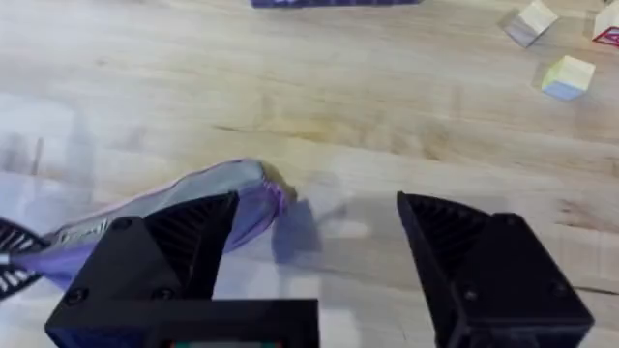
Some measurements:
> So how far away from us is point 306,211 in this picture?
Looks like 37.4 centimetres.
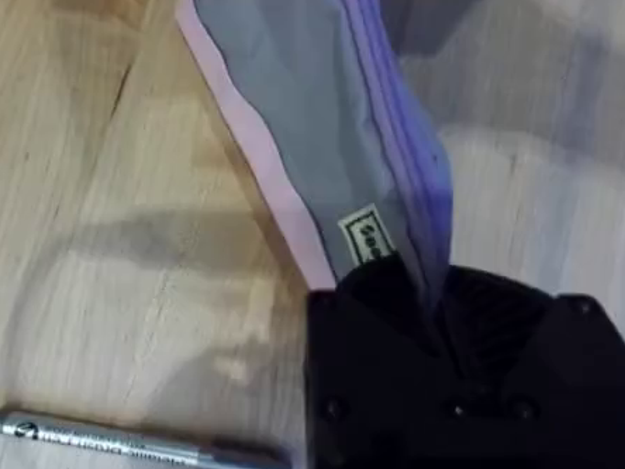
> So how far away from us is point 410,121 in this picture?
Looks like 17.8 centimetres.
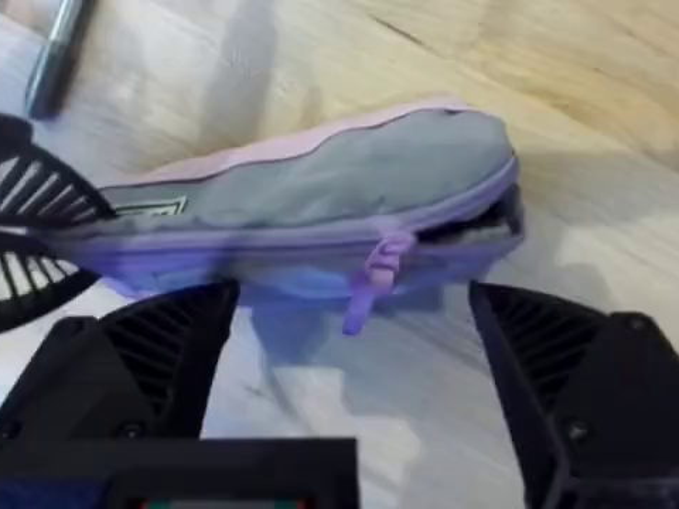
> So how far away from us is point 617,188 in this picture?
Looks like 25.7 centimetres.
